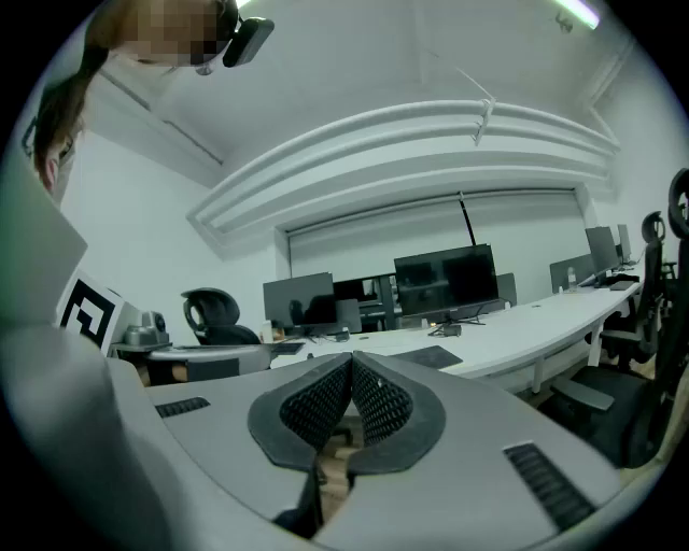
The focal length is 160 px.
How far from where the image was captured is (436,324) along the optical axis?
3.198ft

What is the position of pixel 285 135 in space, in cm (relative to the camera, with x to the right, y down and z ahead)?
(-78.4, -167.8, 148.5)

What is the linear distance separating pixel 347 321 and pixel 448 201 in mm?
1349

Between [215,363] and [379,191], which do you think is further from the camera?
[379,191]

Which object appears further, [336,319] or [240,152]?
[240,152]

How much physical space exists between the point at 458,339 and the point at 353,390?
799mm

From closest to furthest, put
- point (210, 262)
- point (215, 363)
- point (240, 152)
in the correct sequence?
1. point (215, 363)
2. point (210, 262)
3. point (240, 152)

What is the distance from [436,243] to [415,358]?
1033 millimetres

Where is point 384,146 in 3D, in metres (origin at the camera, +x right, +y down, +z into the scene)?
(0.268, -1.057, 1.104)

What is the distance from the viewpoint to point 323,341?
3.368 feet

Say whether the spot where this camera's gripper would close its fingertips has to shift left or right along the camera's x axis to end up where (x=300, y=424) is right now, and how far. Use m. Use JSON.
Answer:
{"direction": "left", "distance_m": 0.016}

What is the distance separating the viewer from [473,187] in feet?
3.71

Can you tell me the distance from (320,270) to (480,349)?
133.6cm

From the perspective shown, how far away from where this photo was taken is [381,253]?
1387 mm

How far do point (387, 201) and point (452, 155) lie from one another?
677 millimetres

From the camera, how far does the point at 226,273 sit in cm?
159.3

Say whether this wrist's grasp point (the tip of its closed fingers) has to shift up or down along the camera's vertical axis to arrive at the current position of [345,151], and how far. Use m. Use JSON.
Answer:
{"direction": "up", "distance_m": 0.926}

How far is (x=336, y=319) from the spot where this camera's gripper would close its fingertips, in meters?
0.97

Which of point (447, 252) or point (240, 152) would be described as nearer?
point (447, 252)

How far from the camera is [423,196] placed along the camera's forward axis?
126.4cm

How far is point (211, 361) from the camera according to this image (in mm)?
88

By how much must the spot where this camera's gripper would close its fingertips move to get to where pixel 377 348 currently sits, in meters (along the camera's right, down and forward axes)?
(0.137, 0.316, 0.680)

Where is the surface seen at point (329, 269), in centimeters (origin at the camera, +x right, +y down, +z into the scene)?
(-20.3, -6.3, 149.2)

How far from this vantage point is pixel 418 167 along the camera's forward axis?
44.38 inches

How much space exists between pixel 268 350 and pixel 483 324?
1049 millimetres

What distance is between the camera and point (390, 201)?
131.7cm

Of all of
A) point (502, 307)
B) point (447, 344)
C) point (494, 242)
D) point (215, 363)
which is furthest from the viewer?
point (494, 242)
